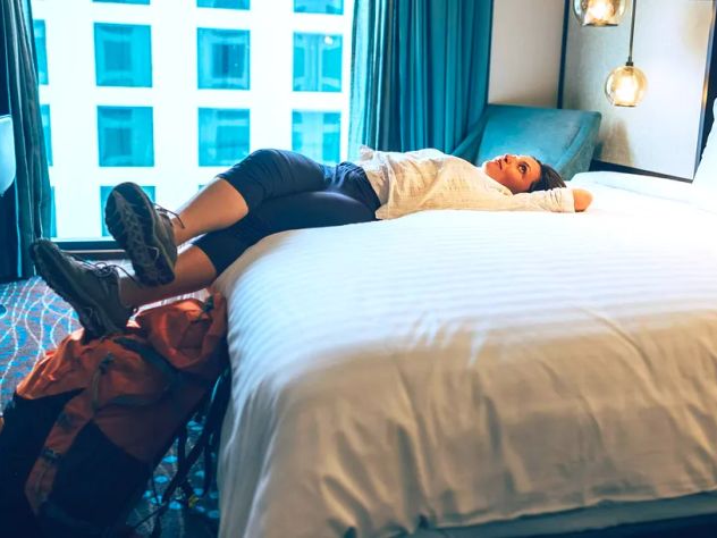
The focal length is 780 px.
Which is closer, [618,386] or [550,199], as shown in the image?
[618,386]

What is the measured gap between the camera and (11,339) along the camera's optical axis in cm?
279

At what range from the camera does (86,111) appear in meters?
4.59

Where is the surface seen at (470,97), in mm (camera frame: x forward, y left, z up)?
(4198, -602, 926)

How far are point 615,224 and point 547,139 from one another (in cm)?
172

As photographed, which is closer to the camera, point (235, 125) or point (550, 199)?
point (550, 199)

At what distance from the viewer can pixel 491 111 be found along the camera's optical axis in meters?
4.18

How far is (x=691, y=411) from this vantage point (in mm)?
1261

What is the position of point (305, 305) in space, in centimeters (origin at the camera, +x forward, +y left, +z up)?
(135, 9, -6)

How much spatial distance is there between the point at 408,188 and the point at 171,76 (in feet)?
9.01

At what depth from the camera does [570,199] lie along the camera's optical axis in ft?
8.03

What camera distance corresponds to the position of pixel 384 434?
1.13 m

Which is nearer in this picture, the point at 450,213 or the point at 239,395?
the point at 239,395

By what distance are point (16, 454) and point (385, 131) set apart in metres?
2.86

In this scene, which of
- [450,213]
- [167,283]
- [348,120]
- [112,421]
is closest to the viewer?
[112,421]

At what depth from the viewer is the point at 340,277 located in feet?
4.90

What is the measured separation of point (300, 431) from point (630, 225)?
1358 millimetres

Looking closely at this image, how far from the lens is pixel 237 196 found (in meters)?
2.11

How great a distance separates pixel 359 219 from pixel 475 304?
0.99 metres

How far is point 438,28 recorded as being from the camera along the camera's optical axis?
404 centimetres

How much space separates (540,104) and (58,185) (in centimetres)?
283

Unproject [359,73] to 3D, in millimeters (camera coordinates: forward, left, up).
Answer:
(4027, -3, 1012)

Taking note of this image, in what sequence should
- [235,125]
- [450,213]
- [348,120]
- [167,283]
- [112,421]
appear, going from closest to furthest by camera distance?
[112,421] < [167,283] < [450,213] < [348,120] < [235,125]
